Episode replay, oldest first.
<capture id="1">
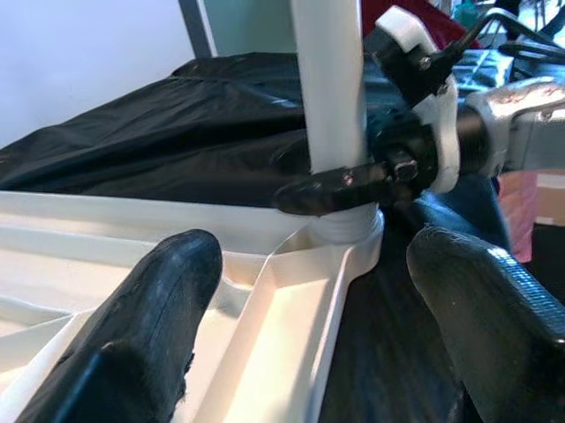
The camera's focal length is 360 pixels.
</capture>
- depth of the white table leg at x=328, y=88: 8.0 inches.
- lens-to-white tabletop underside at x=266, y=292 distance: 8.9 inches.
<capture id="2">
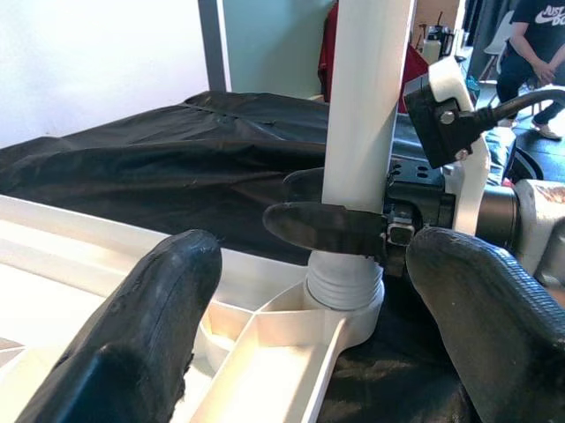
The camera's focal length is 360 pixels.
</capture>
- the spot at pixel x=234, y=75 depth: 34.7 inches.
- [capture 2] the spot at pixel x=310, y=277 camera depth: 8.8 inches.
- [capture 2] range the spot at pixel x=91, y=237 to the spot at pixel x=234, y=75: 27.2 inches.
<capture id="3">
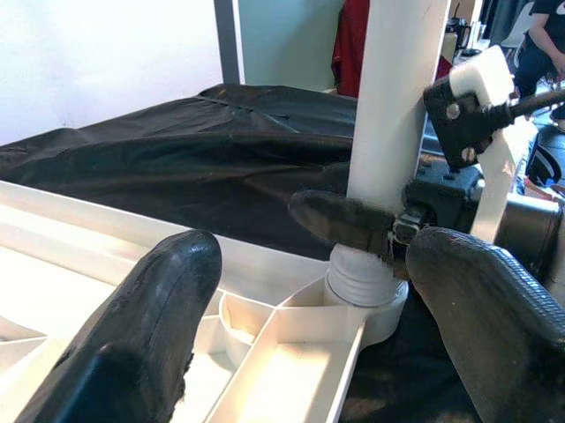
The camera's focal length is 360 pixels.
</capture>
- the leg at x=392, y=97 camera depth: 6.7 inches.
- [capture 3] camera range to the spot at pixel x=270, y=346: 8.0 inches.
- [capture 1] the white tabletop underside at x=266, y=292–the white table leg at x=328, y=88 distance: 5.0 inches.
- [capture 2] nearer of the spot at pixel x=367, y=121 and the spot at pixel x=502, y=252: The spot at pixel x=502, y=252.
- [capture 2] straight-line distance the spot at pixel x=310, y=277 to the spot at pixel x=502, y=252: 6.1 inches.
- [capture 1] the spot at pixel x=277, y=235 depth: 10.5 inches.
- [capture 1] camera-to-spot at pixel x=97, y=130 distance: 20.0 inches.
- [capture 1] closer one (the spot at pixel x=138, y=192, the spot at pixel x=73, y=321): The spot at pixel x=73, y=321.
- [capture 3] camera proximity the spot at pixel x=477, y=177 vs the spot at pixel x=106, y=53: The spot at pixel x=477, y=177.
